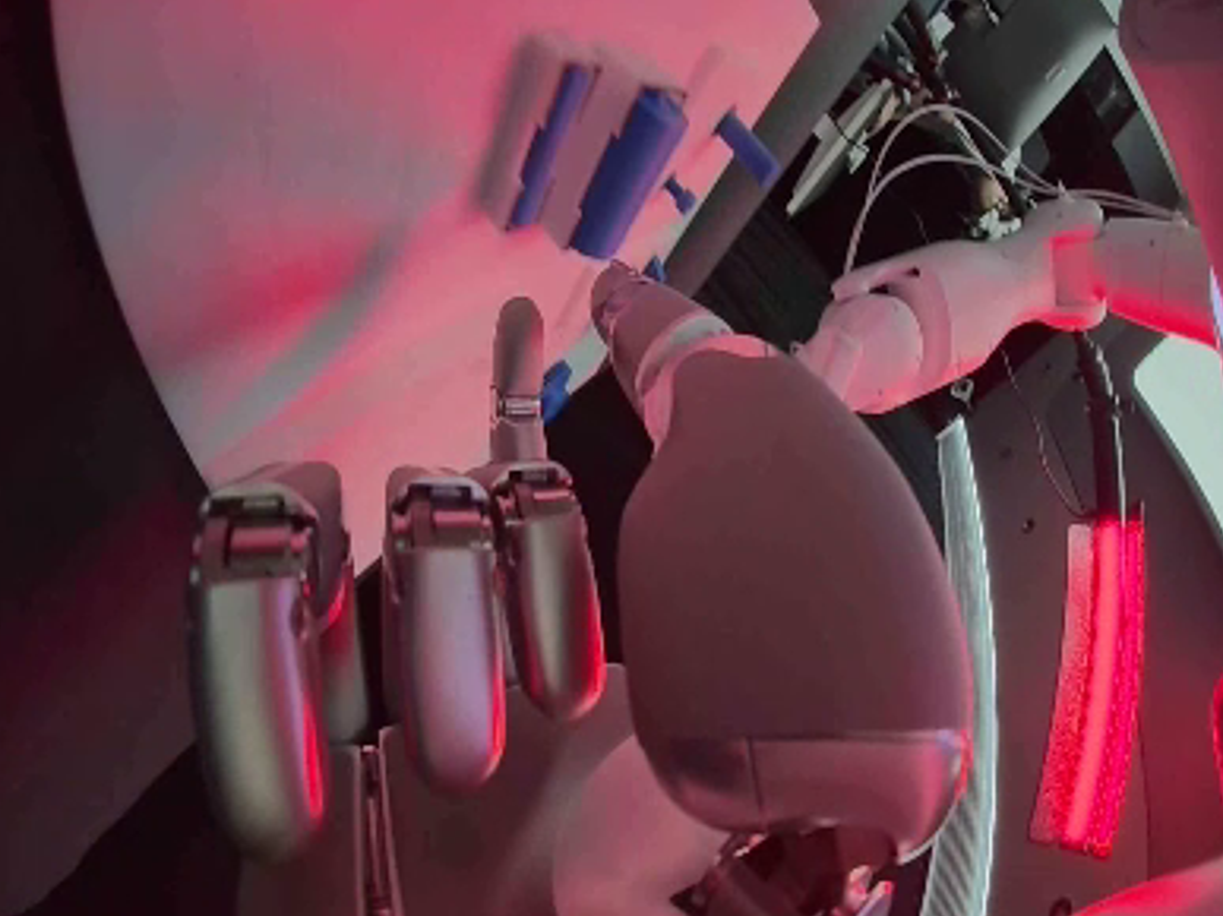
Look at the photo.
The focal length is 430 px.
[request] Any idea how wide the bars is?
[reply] A grasp on the bars requires a jaw opening of about 2.2 cm.
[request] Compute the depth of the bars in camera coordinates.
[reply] From the lens, the bars is about 14.3 cm away.
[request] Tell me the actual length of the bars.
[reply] At full length, the bars measures close to 6.0 cm.
